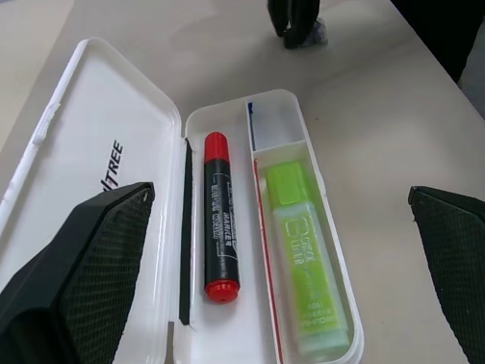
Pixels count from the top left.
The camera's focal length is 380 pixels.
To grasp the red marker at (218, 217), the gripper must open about 0.7 inches.
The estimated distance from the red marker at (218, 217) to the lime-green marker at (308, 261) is 2.3 inches.
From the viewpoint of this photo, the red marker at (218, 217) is 8.8 inches away.
